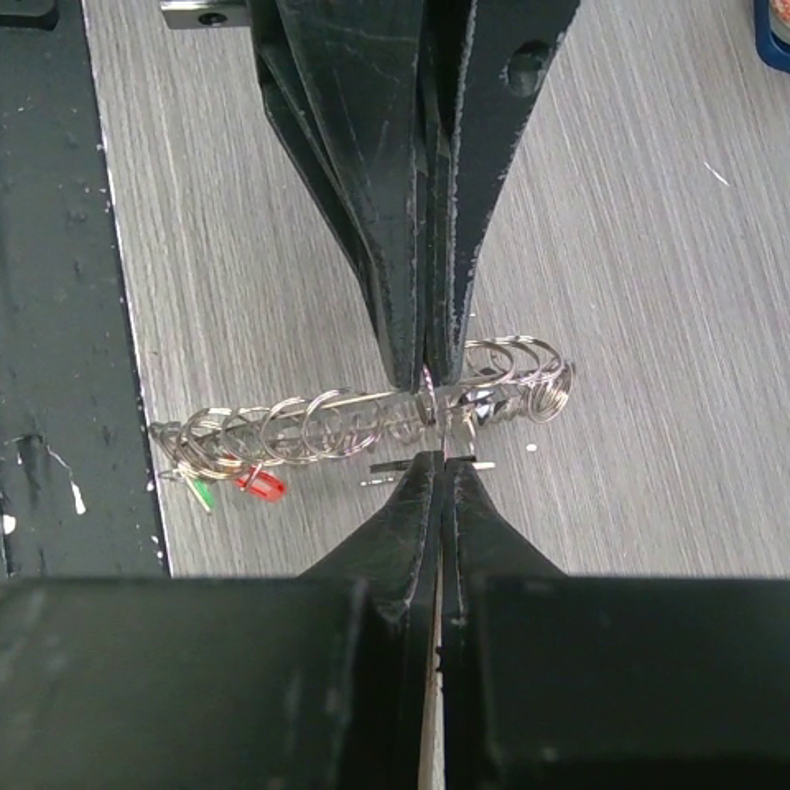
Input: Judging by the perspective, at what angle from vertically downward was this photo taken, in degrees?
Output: Around 17°
